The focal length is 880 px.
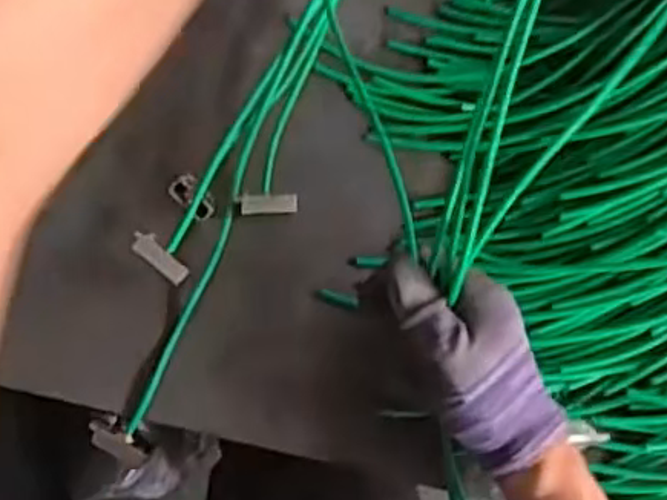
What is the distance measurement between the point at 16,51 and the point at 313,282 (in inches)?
12.66

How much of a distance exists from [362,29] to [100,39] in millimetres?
343

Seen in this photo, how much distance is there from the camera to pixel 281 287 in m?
0.52

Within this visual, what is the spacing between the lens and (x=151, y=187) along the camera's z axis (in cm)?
53.4

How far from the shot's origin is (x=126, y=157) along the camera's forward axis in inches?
20.74

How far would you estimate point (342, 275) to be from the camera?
52.6cm

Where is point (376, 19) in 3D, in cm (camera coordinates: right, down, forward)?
(2.8, -14.9, 56.4)

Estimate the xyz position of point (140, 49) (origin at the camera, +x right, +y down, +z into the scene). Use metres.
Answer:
(-0.057, -0.060, 0.256)

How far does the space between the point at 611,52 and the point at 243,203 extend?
9.06 inches

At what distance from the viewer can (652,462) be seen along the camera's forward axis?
497mm

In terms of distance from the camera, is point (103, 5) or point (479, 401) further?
point (479, 401)

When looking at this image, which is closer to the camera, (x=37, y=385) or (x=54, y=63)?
(x=54, y=63)

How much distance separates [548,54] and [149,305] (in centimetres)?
28.5

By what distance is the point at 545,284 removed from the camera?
499 mm

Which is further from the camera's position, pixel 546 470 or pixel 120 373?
pixel 120 373

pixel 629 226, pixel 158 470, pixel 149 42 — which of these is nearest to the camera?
pixel 149 42

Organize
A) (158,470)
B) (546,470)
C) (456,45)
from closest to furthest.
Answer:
(546,470) < (456,45) < (158,470)

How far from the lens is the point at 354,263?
1.715 ft

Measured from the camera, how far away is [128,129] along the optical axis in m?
0.53

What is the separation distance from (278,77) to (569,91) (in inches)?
6.67

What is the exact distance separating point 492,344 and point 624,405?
110 millimetres

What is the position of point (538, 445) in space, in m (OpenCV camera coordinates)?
(0.097, 0.093, 0.426)

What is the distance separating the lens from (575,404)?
1.661ft
